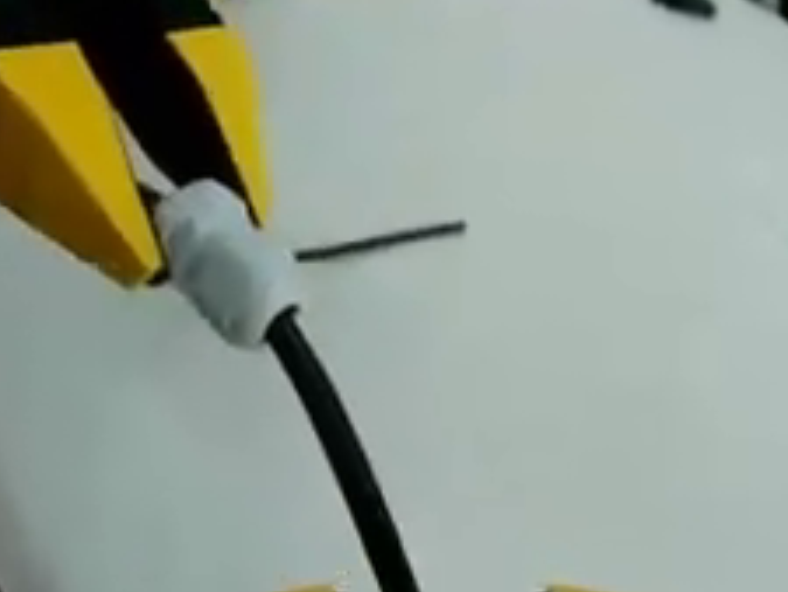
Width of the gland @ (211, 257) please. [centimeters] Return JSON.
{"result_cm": 1.7}
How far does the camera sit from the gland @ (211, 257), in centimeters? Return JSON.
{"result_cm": 12.4}
